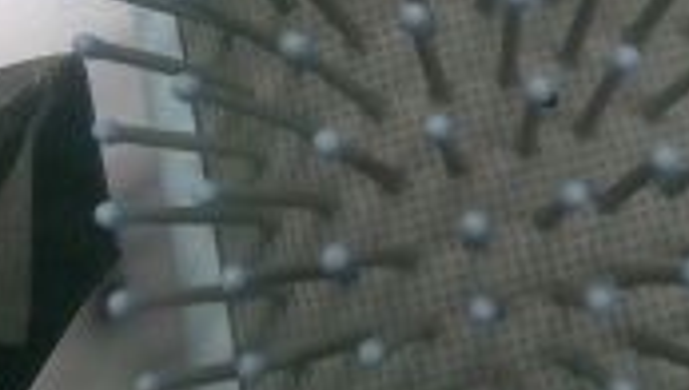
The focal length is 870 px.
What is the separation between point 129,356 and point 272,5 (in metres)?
0.044

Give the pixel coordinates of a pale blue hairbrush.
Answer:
(515, 193)

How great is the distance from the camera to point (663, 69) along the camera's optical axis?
72 mm

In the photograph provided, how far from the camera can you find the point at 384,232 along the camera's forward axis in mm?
74

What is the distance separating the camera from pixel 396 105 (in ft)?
0.248

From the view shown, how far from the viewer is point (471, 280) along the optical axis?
0.238ft

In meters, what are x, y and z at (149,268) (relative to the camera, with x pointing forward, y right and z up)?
(0.096, -0.020, -0.008)

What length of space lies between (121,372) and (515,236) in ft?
0.160

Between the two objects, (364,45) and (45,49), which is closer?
(364,45)

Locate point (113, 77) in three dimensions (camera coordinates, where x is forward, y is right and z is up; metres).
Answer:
(0.102, -0.026, 0.013)

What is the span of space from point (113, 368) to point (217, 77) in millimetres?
40

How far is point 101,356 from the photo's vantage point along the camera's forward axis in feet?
0.325

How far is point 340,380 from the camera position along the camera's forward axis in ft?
0.238

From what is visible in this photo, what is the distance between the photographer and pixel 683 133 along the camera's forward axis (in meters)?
0.071

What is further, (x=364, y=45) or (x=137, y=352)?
(x=137, y=352)

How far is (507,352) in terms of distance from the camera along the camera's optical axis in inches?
2.81
